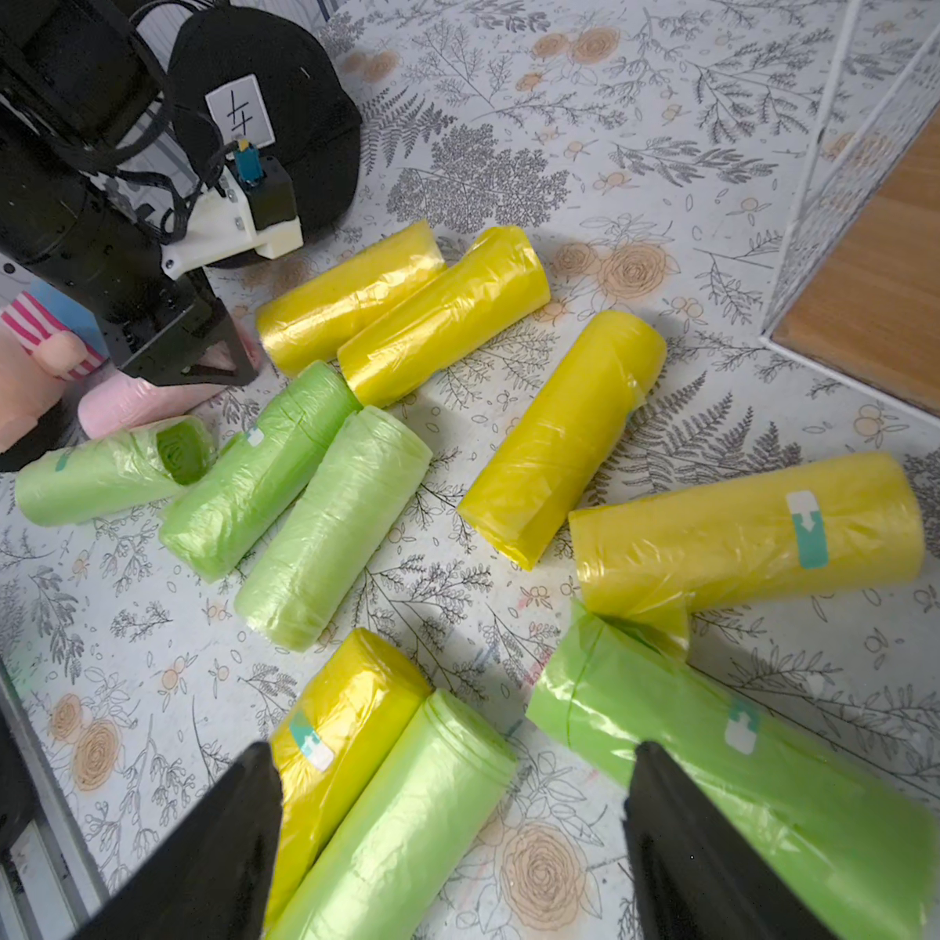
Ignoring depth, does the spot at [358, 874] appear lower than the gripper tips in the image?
yes

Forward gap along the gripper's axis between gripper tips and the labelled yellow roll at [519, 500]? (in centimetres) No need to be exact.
16

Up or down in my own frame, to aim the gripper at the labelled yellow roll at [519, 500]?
down

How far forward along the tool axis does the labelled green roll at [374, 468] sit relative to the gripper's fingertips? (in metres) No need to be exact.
0.20

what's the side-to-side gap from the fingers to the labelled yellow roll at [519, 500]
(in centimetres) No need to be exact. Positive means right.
+3

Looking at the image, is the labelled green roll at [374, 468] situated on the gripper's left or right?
left

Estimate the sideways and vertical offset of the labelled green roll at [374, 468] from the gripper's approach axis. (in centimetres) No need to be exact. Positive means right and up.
(-5, -4)

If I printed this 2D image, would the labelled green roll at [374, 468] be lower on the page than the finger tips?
no

